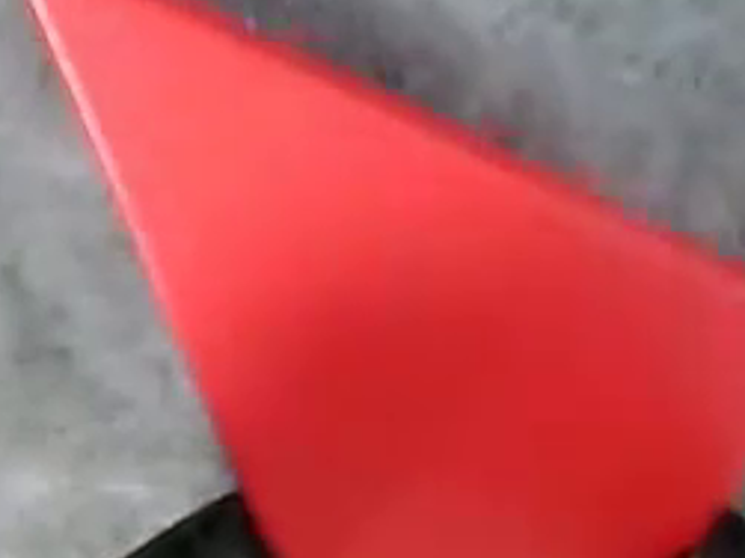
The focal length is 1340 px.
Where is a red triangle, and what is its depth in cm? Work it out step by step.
Pixel: (414, 357)
Endpoints: (213, 423), (662, 228)
Size in the image = √((662 - 213)² + (423 - 228)²) = 490 px
Real size ≈ 3.9 cm
Depth = focal length × real size / size in the image = 1340 × 3.9 / 490 = 10.7 cm
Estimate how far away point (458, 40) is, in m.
0.105
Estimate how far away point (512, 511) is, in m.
0.112
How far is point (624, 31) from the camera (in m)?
0.105
